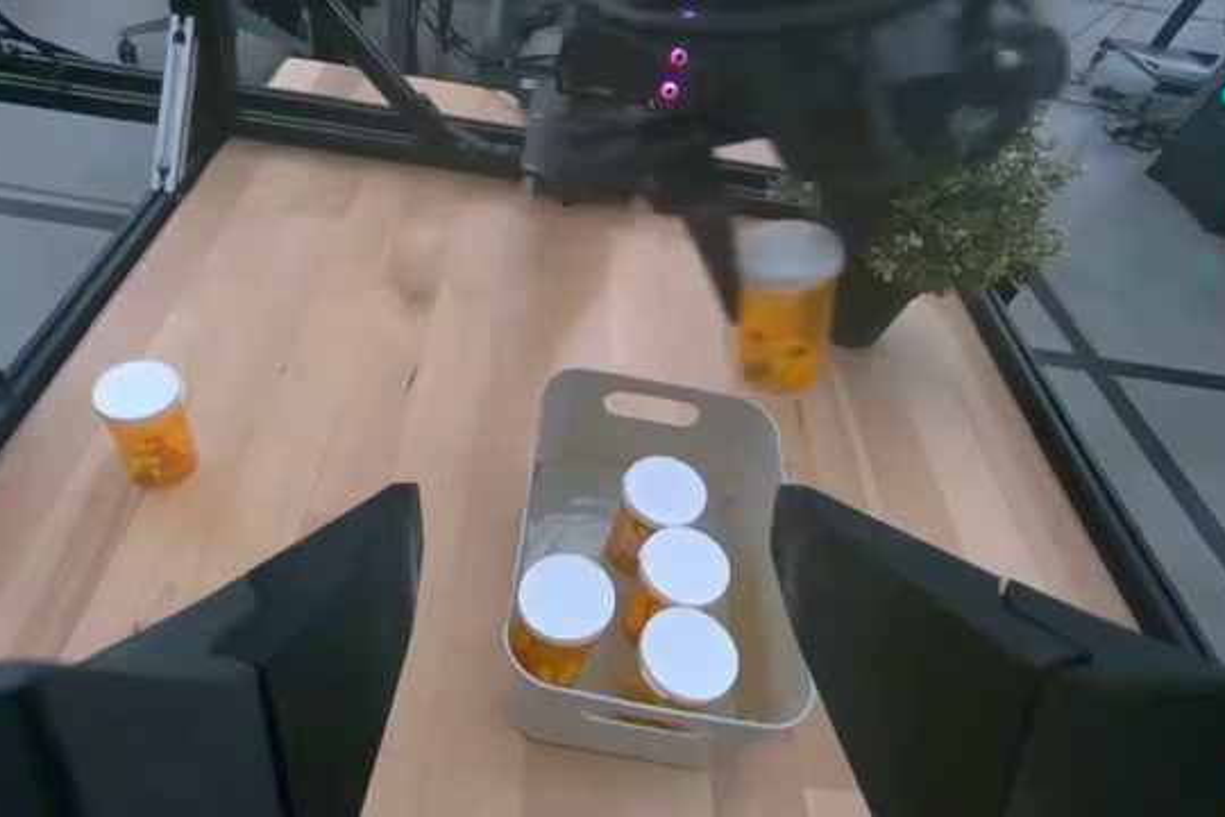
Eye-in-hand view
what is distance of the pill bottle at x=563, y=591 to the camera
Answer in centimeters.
About 34.1 cm.
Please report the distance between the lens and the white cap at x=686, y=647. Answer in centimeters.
33.0 cm from the camera.
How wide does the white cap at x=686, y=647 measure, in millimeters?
Maybe 43 mm.
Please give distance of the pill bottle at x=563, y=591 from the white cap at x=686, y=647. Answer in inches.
The distance is about 2.4 in.
